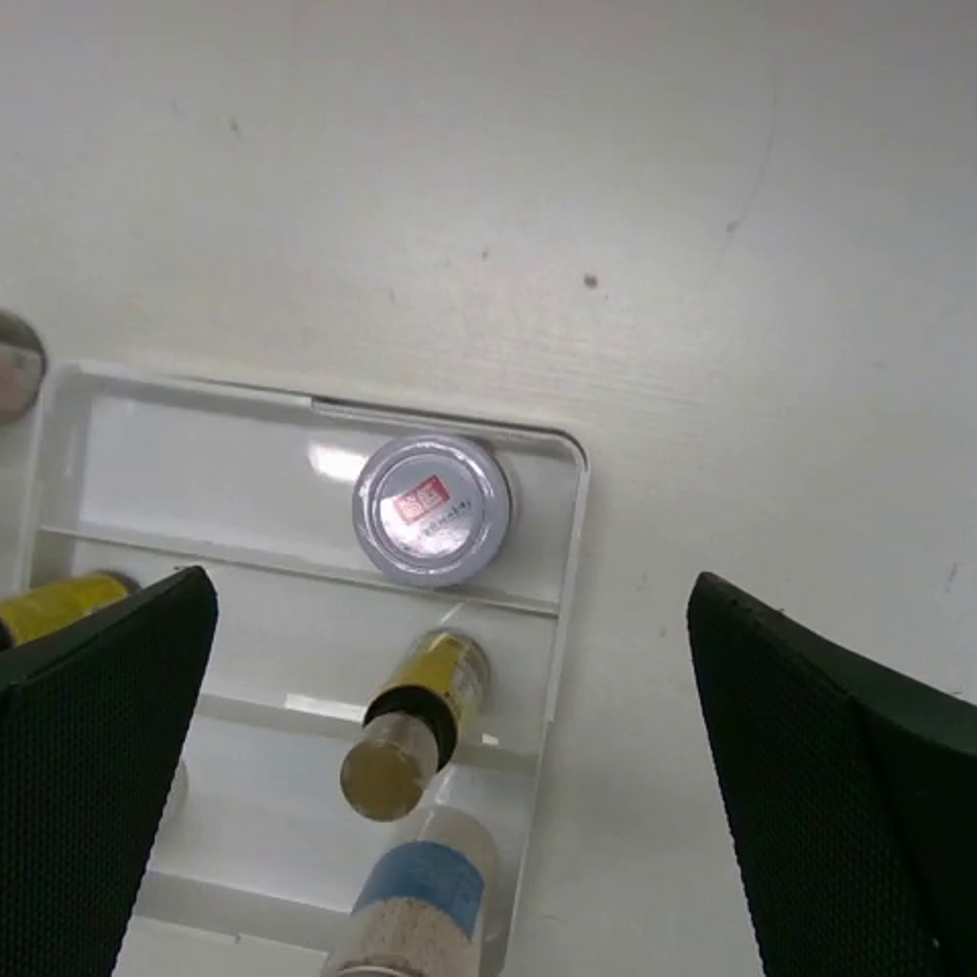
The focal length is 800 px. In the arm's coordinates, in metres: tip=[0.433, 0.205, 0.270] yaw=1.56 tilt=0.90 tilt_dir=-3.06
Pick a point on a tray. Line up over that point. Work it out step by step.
Tray: pixel (163, 473)
Going straight down, the gripper lands at: (531, 539)
Offset right in the image ≈ -0.194 m
Offset up in the image ≈ 0.033 m
Image right, in the arm's axes = (cos(yaw), sin(yaw)) = (cos(1.56), sin(1.56)) = (0.011, 1.000)
Image up, in the arm's axes = (-sin(yaw), cos(yaw)) = (-1.000, 0.011)
Move = offset right × image right + offset up × image up = -0.194 × (0.011, 1.000) + 0.033 × (-1.000, 0.011) = (-0.035, -0.194) m
New position = tip + move = (0.433, 0.205) + (-0.035, -0.194) = (0.398, 0.011) m
Length of the move = √((-0.035)² + (-0.194)²) = 0.197 m
Lined up before the move (within 0.02 m)? 0.197 ≥ 0.02, so no
